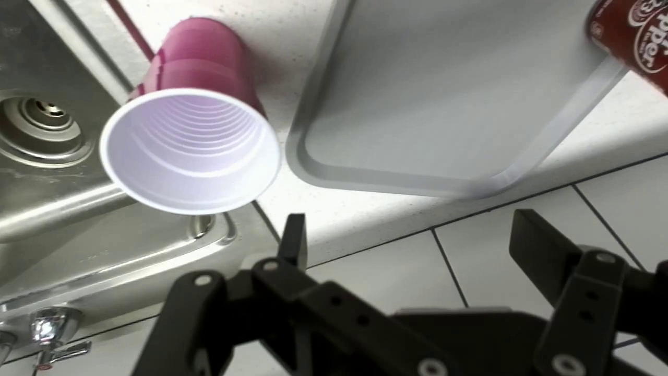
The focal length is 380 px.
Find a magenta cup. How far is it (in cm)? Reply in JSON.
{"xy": [191, 152], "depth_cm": 25.2}
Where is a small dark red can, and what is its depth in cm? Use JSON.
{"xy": [627, 25], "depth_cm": 29.7}
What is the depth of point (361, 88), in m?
0.337
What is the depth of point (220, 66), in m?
0.214
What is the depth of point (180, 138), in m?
0.249
